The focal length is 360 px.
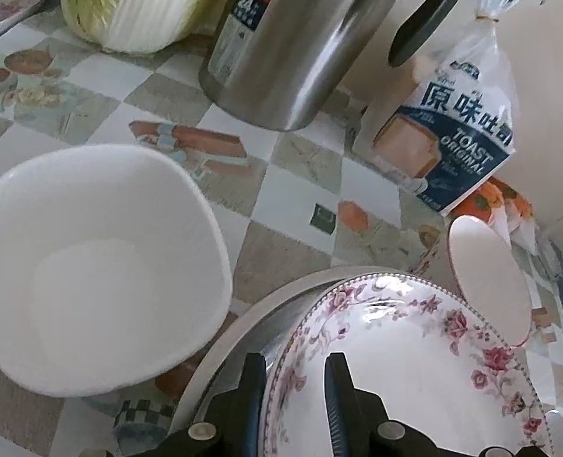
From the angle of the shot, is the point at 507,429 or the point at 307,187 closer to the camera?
the point at 507,429

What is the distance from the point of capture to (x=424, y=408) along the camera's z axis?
0.15m

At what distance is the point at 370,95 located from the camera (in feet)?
1.40

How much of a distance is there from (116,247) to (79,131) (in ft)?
0.35

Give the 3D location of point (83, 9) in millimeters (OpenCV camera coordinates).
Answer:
(-166, -192, 227)

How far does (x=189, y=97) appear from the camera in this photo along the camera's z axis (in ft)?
0.98

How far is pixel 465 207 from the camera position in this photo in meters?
0.36

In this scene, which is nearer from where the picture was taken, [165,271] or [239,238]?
[165,271]

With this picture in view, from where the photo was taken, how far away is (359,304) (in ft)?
0.50

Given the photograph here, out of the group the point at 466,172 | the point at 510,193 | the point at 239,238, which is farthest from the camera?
the point at 510,193

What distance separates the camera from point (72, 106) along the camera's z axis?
23.7cm

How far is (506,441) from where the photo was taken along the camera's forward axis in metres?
0.15

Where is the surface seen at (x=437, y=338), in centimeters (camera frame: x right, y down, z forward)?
(8.5, 5.8, 17.3)

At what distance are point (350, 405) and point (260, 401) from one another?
0.085 ft

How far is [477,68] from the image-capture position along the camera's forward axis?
0.838ft

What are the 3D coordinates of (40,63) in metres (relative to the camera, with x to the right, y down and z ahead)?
(-0.218, -0.159, 0.247)

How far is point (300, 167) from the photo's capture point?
11.95 inches

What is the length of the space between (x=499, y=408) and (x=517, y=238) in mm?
339

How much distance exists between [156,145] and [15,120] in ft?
0.39

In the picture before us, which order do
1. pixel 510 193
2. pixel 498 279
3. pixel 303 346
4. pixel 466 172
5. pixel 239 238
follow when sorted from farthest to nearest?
pixel 510 193 → pixel 466 172 → pixel 498 279 → pixel 239 238 → pixel 303 346

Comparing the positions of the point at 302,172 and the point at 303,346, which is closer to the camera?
the point at 303,346

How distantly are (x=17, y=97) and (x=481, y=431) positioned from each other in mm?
403

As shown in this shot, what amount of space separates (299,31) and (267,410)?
0.854 feet
